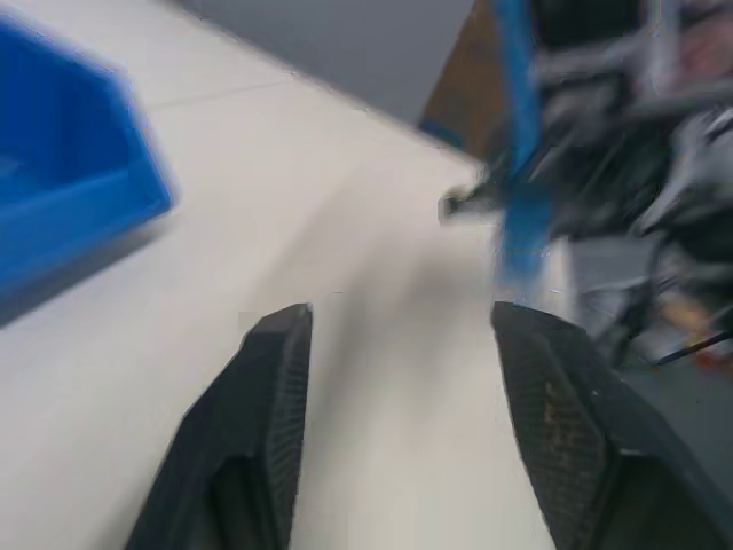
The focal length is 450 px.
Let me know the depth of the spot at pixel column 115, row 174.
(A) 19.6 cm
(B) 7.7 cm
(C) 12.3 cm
(A) 19.6 cm
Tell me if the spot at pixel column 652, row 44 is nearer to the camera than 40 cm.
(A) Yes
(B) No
(A) Yes
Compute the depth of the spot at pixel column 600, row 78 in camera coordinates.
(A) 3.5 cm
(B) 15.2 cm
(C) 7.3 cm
(B) 15.2 cm
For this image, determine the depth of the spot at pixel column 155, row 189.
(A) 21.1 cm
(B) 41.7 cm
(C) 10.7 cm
(A) 21.1 cm
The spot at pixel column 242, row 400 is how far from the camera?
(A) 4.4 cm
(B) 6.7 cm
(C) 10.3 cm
(B) 6.7 cm
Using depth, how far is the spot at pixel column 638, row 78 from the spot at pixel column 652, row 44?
1.4 cm
